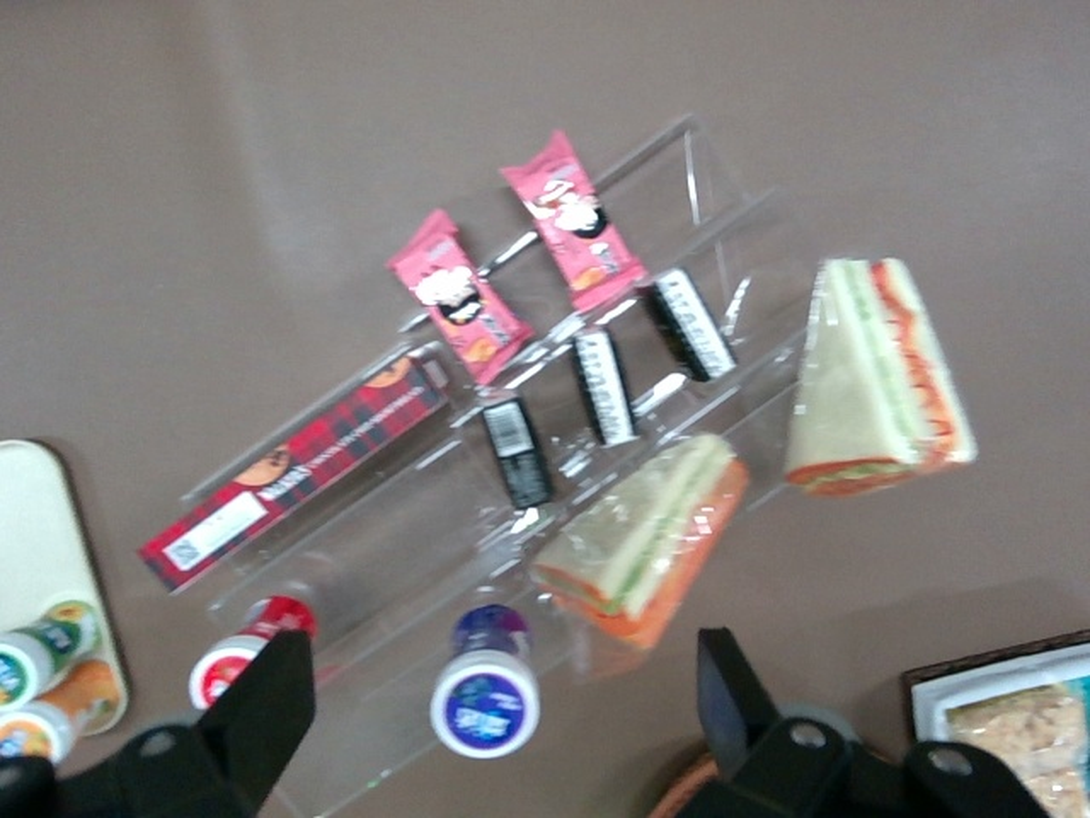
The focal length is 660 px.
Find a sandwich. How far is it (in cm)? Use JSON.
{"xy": [622, 563], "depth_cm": 33.2}
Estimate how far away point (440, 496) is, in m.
0.55
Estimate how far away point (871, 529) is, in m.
0.58
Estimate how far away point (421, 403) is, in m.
0.45
